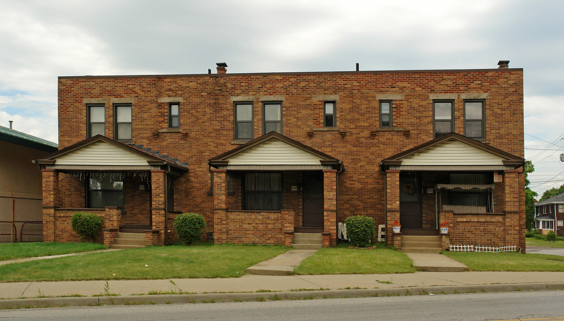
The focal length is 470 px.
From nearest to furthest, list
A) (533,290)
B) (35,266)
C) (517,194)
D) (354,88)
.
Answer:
1. (533,290)
2. (35,266)
3. (517,194)
4. (354,88)

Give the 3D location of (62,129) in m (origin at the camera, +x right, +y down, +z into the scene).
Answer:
(-9.68, -1.39, 20.91)

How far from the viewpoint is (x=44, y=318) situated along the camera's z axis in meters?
7.46

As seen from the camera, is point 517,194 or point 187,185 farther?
point 187,185

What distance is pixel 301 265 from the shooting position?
12266 mm

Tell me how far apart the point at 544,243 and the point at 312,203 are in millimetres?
33396

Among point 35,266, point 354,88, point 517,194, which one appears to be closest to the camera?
point 35,266

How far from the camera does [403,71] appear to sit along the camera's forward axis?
19.9m

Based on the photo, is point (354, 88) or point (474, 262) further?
point (354, 88)

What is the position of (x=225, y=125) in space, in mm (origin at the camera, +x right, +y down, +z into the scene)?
(-2413, -1484, 20344)

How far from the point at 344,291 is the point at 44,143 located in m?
19.7

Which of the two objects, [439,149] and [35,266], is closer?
[35,266]

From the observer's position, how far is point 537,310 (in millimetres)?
7984

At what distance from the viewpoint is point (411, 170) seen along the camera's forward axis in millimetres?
17406

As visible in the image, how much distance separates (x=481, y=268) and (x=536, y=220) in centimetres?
6998

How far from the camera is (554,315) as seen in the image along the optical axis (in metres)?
7.58

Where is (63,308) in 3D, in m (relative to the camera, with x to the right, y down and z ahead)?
(-3.84, 2.59, 8.30)

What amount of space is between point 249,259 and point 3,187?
45.3 feet

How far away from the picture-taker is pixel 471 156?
674 inches

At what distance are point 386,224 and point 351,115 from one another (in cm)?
502

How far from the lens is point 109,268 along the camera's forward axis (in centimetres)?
1133

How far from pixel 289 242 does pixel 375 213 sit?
432 cm

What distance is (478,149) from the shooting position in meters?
17.1
